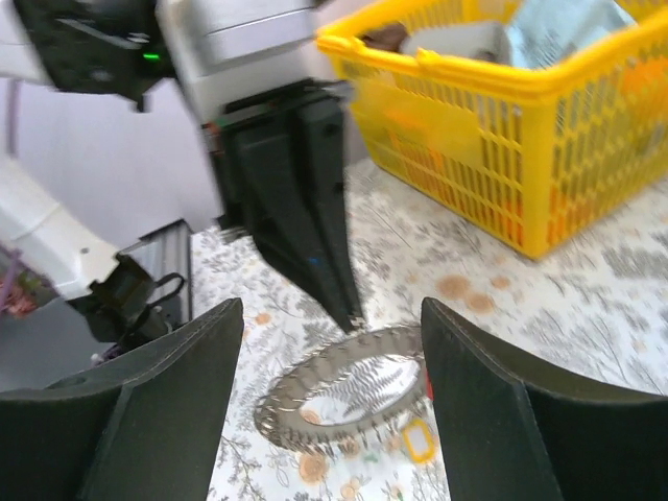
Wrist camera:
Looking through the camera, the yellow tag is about fifteen inches away.
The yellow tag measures one inch across.
